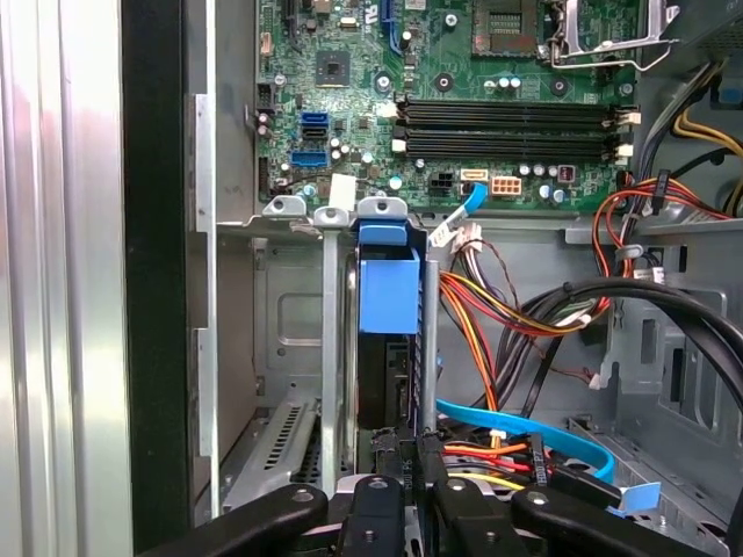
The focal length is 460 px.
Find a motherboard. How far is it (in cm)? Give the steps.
Location: (424, 99)
Edges: (257, 103), (632, 106)
Size in pixels = sqrt((632 - 257)^2 + (106 - 103)^2) = 375 px
Physical size ≈ 23.6 cm
Distance from the camera = focal length * physical size / size in pixels = 460 * 23.6 / 375 = 28.9 cm
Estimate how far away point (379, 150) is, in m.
0.298
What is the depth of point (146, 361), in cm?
14.8
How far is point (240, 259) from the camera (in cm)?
27.6
